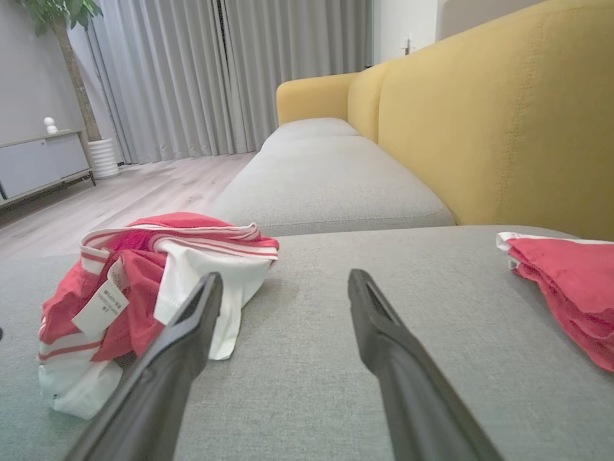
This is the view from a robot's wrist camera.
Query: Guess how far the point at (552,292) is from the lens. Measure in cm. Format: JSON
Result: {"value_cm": 27.1}
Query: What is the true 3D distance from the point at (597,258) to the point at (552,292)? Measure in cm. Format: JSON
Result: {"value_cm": 5.5}
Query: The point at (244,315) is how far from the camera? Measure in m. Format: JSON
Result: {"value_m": 0.293}
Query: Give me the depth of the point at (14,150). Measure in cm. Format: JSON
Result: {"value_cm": 199.2}
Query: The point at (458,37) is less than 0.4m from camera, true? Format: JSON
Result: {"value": false}
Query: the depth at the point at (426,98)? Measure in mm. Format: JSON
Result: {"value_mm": 906}
